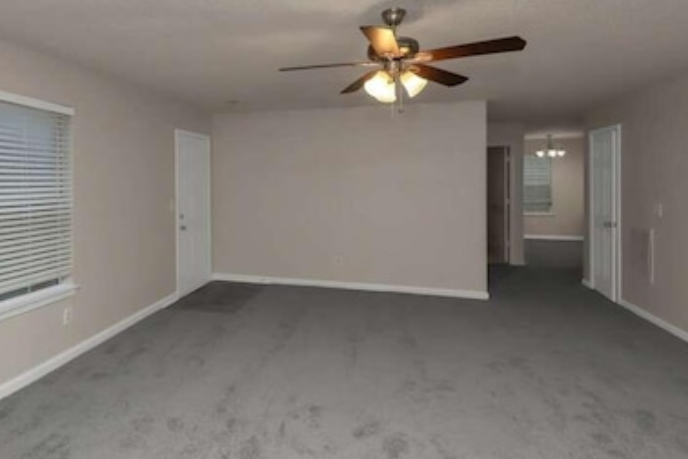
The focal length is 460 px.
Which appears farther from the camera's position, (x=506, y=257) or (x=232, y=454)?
(x=506, y=257)

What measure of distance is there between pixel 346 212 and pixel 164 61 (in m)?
3.22

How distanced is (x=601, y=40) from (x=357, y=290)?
371 centimetres

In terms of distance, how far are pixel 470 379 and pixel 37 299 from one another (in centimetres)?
310

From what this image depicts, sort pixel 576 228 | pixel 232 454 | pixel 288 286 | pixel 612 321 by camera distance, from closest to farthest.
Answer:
pixel 232 454 < pixel 612 321 < pixel 288 286 < pixel 576 228

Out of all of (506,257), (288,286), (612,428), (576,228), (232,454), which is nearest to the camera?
(232,454)

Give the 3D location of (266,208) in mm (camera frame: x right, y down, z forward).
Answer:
(-1088, -302, 6061)

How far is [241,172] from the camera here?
6034 mm

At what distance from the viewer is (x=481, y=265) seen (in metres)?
5.77

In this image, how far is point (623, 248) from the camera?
560 cm

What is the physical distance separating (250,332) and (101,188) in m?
1.86

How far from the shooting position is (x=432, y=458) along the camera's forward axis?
2545mm

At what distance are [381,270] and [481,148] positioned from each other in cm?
189

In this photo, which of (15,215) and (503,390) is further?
(503,390)

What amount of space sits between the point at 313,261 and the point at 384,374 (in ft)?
8.98

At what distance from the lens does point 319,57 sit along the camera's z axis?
332 centimetres

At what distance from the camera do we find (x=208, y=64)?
3.39 meters

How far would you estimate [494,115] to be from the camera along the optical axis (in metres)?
6.69

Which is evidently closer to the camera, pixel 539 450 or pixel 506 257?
pixel 539 450

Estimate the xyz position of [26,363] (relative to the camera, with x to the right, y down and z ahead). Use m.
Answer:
(-2.21, 0.92, 2.97)

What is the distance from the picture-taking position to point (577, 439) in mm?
2809

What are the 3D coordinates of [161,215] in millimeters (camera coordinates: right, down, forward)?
(-2021, -156, 4748)

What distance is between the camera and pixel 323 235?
19.7 ft
